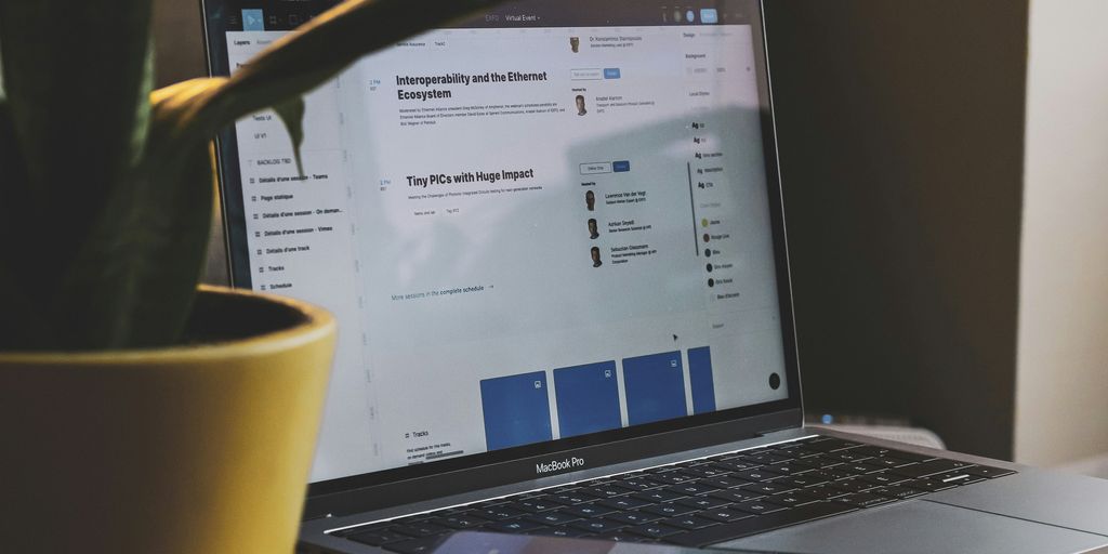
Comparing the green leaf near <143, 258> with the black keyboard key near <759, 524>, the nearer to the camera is the green leaf.
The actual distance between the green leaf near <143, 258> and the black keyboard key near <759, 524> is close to 33 cm.
